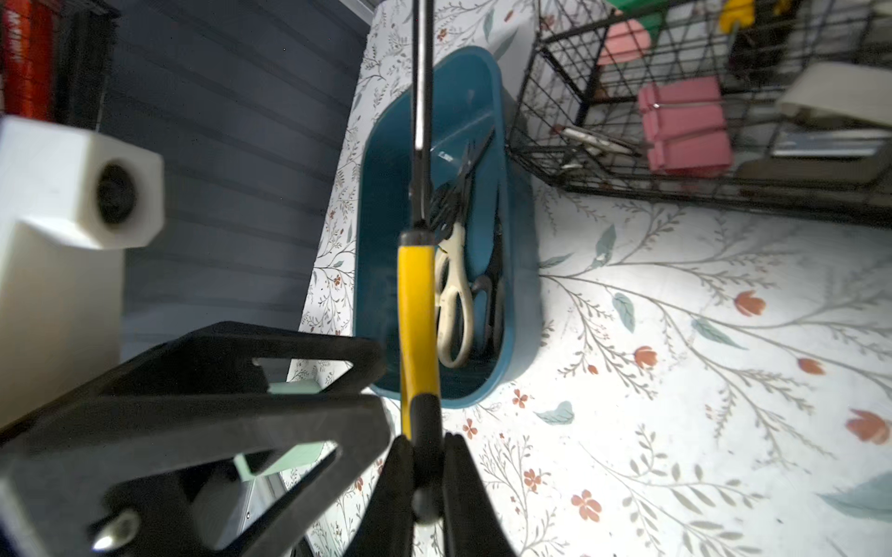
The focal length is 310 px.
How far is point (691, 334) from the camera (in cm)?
16.9
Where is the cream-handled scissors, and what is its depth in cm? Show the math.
Location: (453, 294)
Endpoints: (447, 367), (469, 144)
Span in the image = sqrt((469 - 447)^2 + (367 - 144)^2) = 224 px
Real span ≈ 19.4 cm
Distance from the camera = focal length * real span / span in the image = 310 * 19.4 / 224 = 26.8 cm
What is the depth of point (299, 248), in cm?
54.0
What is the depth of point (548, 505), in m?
0.21
